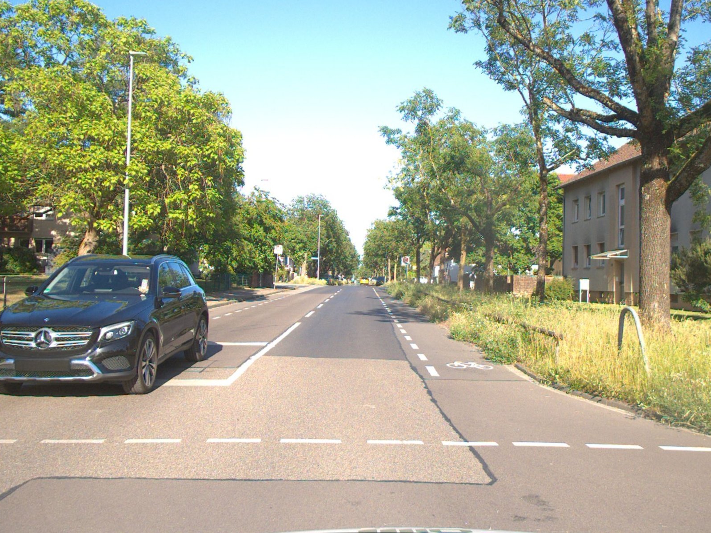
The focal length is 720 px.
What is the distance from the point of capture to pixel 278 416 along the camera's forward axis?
724 cm

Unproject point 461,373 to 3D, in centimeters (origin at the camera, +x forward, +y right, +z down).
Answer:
(1062, 157, 152)

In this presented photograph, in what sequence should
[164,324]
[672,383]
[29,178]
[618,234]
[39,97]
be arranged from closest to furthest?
[672,383]
[164,324]
[39,97]
[29,178]
[618,234]

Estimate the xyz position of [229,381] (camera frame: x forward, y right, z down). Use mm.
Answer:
(9313, -1630, 1419)

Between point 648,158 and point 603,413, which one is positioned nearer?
point 603,413

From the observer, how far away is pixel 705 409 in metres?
7.07

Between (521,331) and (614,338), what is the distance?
3.01 metres

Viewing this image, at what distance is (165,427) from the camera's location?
267 inches

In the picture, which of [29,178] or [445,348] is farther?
[29,178]

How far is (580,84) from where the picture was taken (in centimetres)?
1272

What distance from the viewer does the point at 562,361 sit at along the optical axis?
10.1m

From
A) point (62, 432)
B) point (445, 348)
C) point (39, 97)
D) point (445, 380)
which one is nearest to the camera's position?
point (62, 432)

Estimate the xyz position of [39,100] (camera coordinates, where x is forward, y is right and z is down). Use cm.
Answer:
(2443, -1062, -532)

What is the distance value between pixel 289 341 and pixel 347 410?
23.8 ft

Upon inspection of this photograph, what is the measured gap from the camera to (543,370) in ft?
33.1

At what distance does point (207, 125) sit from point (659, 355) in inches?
838

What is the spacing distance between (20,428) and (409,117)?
2654cm

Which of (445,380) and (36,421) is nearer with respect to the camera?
(36,421)

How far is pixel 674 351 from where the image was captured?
28.9ft

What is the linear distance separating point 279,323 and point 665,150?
11129 mm

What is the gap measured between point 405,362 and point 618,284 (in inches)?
1152

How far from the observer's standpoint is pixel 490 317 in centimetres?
1647

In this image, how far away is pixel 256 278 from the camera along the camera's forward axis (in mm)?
58349
